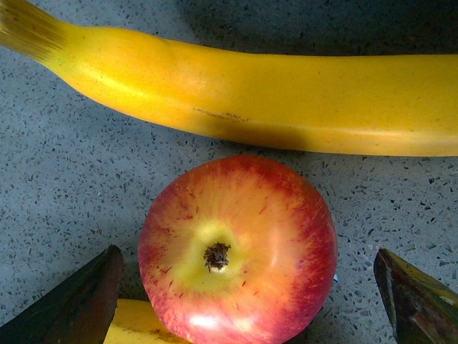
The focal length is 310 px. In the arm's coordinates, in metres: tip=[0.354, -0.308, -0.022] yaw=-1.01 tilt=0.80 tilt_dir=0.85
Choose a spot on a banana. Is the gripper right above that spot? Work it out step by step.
Banana: pixel (391, 105)
Where the gripper would land: (243, 257)
Error right in the picture ≈ 0.051 m
Error up in the picture ≈ 0.052 m
Picture right, in the arm's axes = (cos(yaw), sin(yaw)) = (cos(-1.01), sin(-1.01)) = (0.532, -0.847)
Picture up, in the arm's axes = (-sin(yaw), cos(yaw)) = (0.847, 0.532)
Move = error right × picture right + error up × picture up = 0.051 × (0.532, -0.847) + 0.052 × (0.847, 0.532) = (0.071, -0.016) m
New position = tip + move = (0.354, -0.308) + (0.071, -0.016) = (0.425, -0.324) m
Distance to move = √(0.071² + (-0.016)²) = 0.073 m
Lined up (within 0.02 m)? 0.073 ≥ 0.02, so no
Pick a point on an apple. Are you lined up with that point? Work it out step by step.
Apple: pixel (237, 246)
Where the gripper would land: (243, 257)
Error right in the picture ≈ 0.001 m
Error up in the picture ≈ 0.002 m
Picture right, in the arm's axes = (cos(yaw), sin(yaw)) = (cos(-1.01), sin(-1.01)) = (0.532, -0.847)
Picture up, in the arm's axes = (-sin(yaw), cos(yaw)) = (0.847, 0.532)
Move = error right × picture right + error up × picture up = 0.001 × (0.532, -0.847) + 0.002 × (0.847, 0.532) = (0.002, 0.000) m
New position = tip + move = (0.354, -0.308) + (0.002, 0.000) = (0.356, -0.308) m
Distance to move = √(0.002² + 0.000²) = 0.002 m
Lined up (within 0.02 m)? 0.002 < 0.02, so yes
